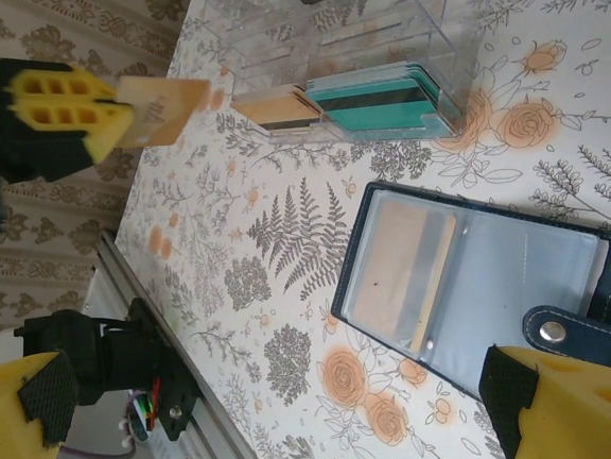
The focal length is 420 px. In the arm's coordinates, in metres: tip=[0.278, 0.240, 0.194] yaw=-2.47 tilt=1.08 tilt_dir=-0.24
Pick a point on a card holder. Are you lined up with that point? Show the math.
Card holder: at (442, 277)
Where the gripper would land if it went straight down: (547, 356)
Error right in the image ~ -0.044 m
Error up in the image ~ 0.045 m
Image right, in the arm's axes = (cos(yaw), sin(yaw)) = (cos(-2.47), sin(-2.47)) = (-0.783, -0.622)
Image up, in the arm's axes = (-sin(yaw), cos(yaw)) = (0.622, -0.783)
Move = error right * image right + error up * image up = -0.044 * (-0.783, -0.622) + 0.045 * (0.622, -0.783) = (0.062, -0.008) m
New position = tip + move = (0.278, 0.240) + (0.062, -0.008) = (0.340, 0.232) m
Distance to move = sqrt(0.062**2 + (-0.008)**2) = 0.063 m
Lined up (within 0.02 m)? 0.063 >= 0.02, so no
